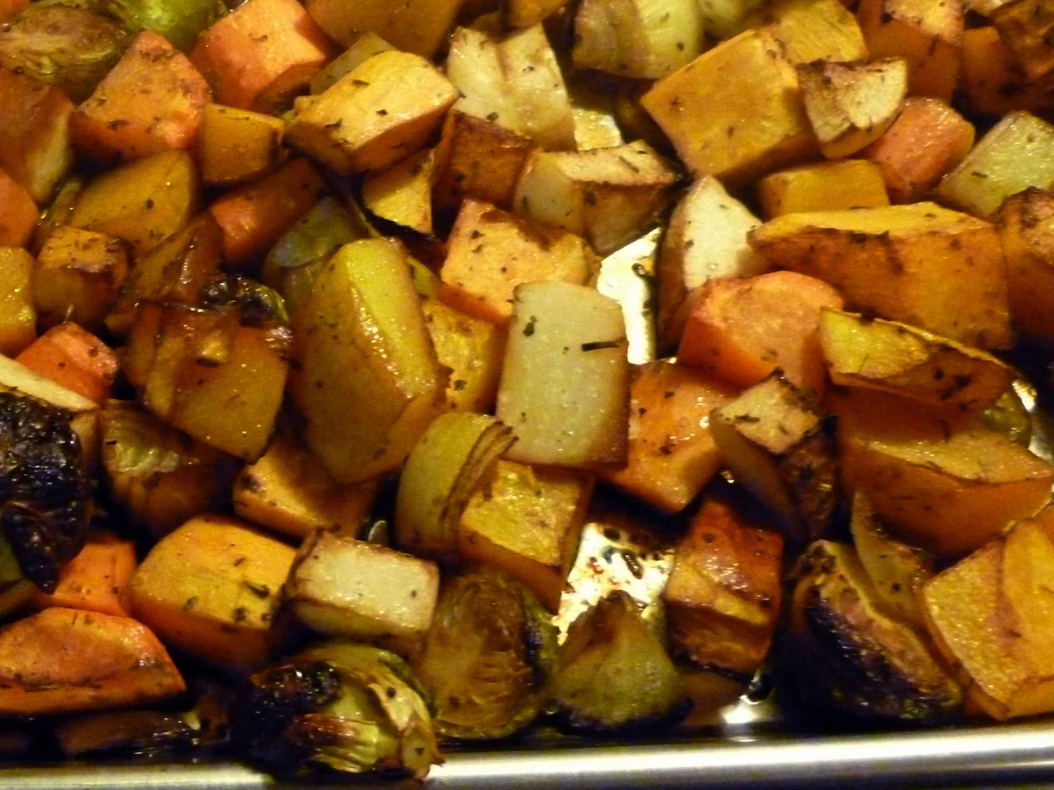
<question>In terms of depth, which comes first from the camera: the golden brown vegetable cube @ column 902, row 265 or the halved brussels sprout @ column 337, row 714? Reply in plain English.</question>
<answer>Weighing the golden brown vegetable cube @ column 902, row 265 against the halved brussels sprout @ column 337, row 714 for camera distance, the nearer is the halved brussels sprout.</answer>
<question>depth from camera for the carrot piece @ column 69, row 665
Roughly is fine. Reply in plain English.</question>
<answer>The carrot piece @ column 69, row 665 appears at a camera distance of 35 centimeters.</answer>
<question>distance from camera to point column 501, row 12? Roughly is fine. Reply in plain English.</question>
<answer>The range from the camera to point column 501, row 12 is 48 centimeters.</answer>
